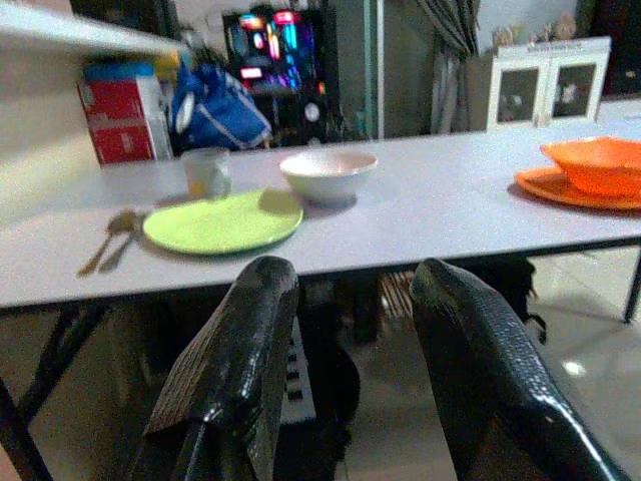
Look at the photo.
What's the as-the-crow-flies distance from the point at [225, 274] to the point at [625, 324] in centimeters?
Best guess: 141.0 cm.
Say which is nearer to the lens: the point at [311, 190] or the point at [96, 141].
Closer: the point at [311, 190]
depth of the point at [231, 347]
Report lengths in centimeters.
It's 6.4 cm away.
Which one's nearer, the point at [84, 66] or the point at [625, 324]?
The nearer one is the point at [84, 66].
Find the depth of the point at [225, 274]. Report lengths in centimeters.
43.5 cm from the camera.
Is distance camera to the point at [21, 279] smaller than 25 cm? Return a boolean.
false
